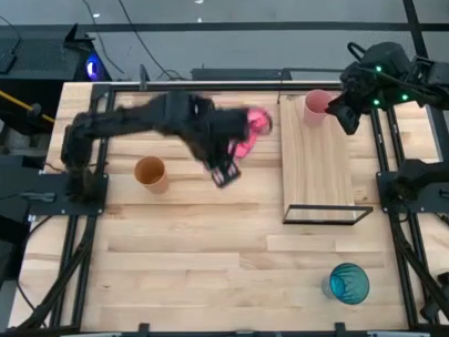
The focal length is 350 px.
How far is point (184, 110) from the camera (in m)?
0.576
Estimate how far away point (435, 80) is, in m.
0.621
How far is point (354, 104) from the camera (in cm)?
76.6
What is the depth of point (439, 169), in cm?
84.0
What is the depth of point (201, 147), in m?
0.673
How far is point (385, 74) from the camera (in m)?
0.660
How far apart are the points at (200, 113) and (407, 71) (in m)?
0.388
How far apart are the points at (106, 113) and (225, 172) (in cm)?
24.8
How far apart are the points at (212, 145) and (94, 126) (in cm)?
21.6
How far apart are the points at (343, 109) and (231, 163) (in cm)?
25.4
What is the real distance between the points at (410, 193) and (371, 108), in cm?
32.6
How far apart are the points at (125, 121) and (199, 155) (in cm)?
17.7
